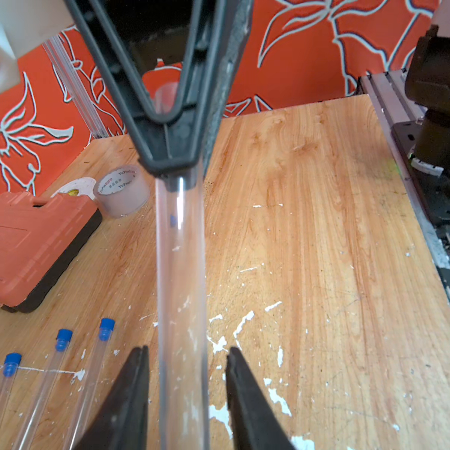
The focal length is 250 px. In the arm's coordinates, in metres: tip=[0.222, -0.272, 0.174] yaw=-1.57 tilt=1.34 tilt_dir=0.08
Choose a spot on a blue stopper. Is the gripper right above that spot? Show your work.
Blue stopper: at (107, 322)
Spot straight below the gripper: (254, 446)
Gap right in the picture ≈ -0.147 m
Gap up in the picture ≈ 0.110 m
Picture right, in the arm's axes = (cos(yaw), sin(yaw)) = (cos(-1.57), sin(-1.57)) = (0.001, -1.000)
Picture up, in the arm's axes = (-sin(yaw), cos(yaw)) = (1.000, 0.001)
Move = gap right * picture right + gap up * picture up = -0.147 * (0.001, -1.000) + 0.110 * (1.000, 0.001) = (0.110, 0.147) m
Target = tip + move = (0.222, -0.272) + (0.110, 0.147) = (0.332, -0.125) m
Distance to move = sqrt(0.110^2 + 0.147^2) = 0.184 m
Lined up (within 0.02 m)? 0.184 >= 0.02, so no
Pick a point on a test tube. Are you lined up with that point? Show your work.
Test tube: at (40, 405)
Spot straight below the gripper: (254, 446)
Gap right in the picture ≈ -0.218 m
Gap up in the picture ≈ 0.041 m
Picture right, in the arm's axes = (cos(yaw), sin(yaw)) = (cos(-1.57), sin(-1.57)) = (0.001, -1.000)
Picture up, in the arm's axes = (-sin(yaw), cos(yaw)) = (1.000, 0.001)
Move = gap right * picture right + gap up * picture up = -0.218 * (0.001, -1.000) + 0.041 * (1.000, 0.001) = (0.041, 0.218) m
Target = tip + move = (0.222, -0.272) + (0.041, 0.218) = (0.263, -0.054) m
Distance to move = sqrt(0.041^2 + 0.218^2) = 0.222 m
Lined up (within 0.02 m)? 0.222 >= 0.02, so no
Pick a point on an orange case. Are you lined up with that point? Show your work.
Orange case: at (5, 258)
Spot straight below the gripper: (254, 446)
Gap right in the picture ≈ -0.318 m
Gap up in the picture ≈ 0.208 m
Picture right, in the arm's axes = (cos(yaw), sin(yaw)) = (cos(-1.57), sin(-1.57)) = (0.001, -1.000)
Picture up, in the arm's axes = (-sin(yaw), cos(yaw)) = (1.000, 0.001)
Move = gap right * picture right + gap up * picture up = -0.318 * (0.001, -1.000) + 0.208 * (1.000, 0.001) = (0.208, 0.318) m
Target = tip + move = (0.222, -0.272) + (0.208, 0.318) = (0.430, 0.046) m
Distance to move = sqrt(0.208^2 + 0.318^2) = 0.380 m
Lined up (within 0.02 m)? 0.380 >= 0.02, so no
